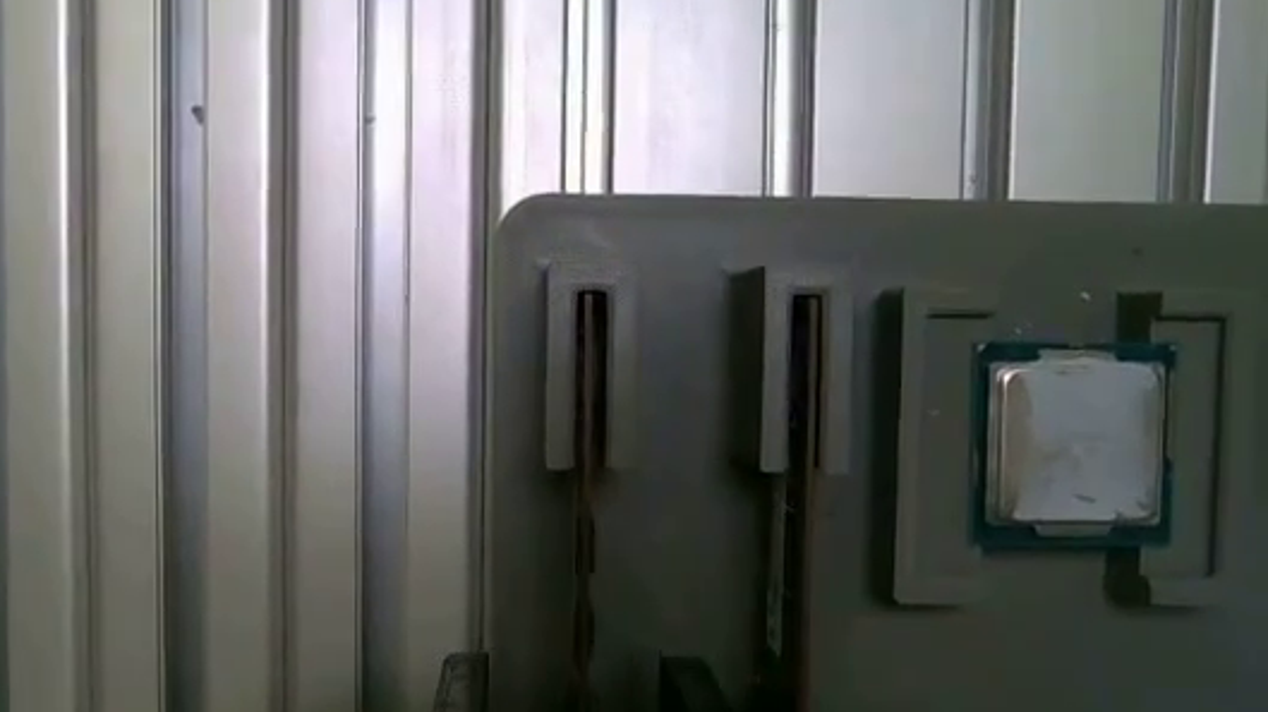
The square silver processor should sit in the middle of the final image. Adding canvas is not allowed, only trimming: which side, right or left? left
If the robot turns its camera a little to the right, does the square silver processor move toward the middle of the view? yes
